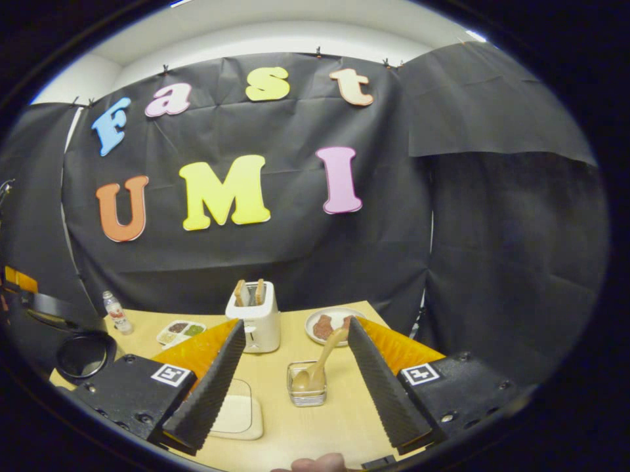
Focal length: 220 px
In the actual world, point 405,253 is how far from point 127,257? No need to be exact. Close to 50 inches.
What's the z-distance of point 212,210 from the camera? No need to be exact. 29 inches, roughly.
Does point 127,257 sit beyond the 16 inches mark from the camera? yes
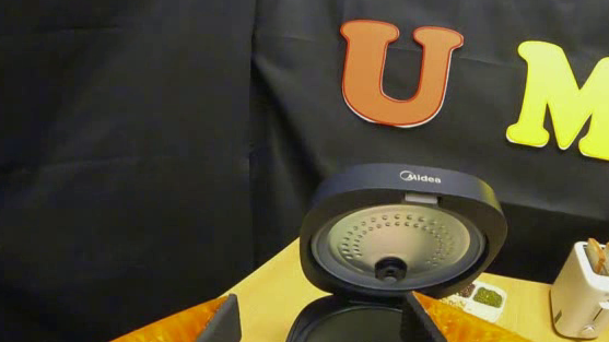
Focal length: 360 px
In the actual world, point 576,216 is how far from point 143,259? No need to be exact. Close to 45 inches.
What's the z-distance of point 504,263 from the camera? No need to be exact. 32 inches, roughly.
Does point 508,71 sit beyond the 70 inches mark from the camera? no
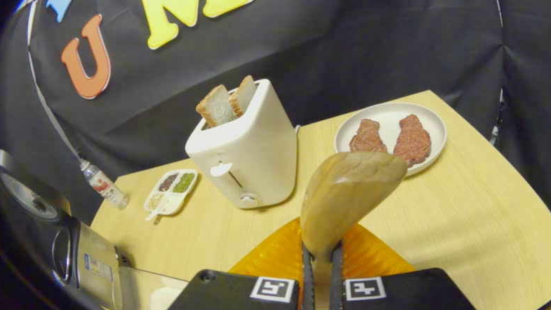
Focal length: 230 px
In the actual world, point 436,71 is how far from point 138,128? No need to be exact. Close to 39 inches.
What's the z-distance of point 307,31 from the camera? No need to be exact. 19 inches, roughly.
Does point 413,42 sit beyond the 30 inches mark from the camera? no
